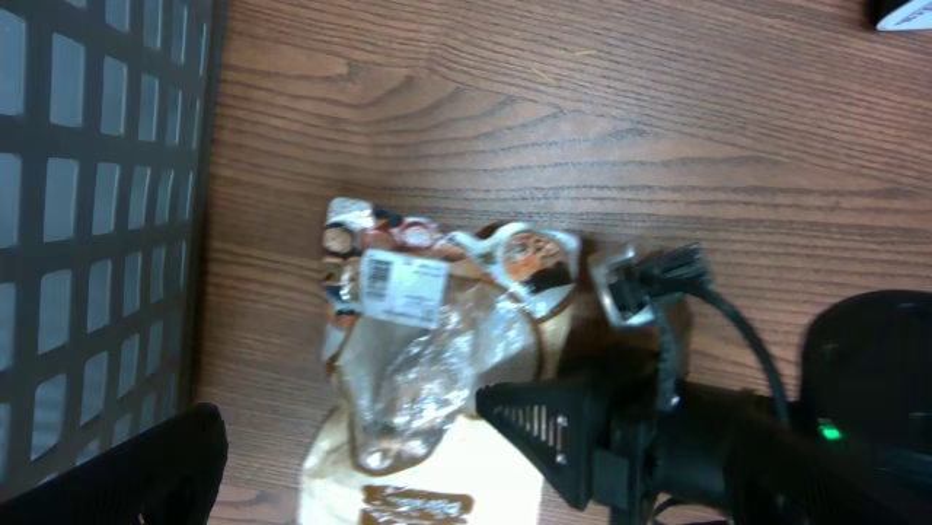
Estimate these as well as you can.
How far ahead of your fingertips is the white barcode label @ 402,279, counting only the way the gripper faces? Round it. Tell me briefly. The white barcode label @ 402,279 is 7 inches ahead.
Is the white barcode label @ 402,279 to the gripper's left or to its right? Tell me briefly. Left, no doubt.
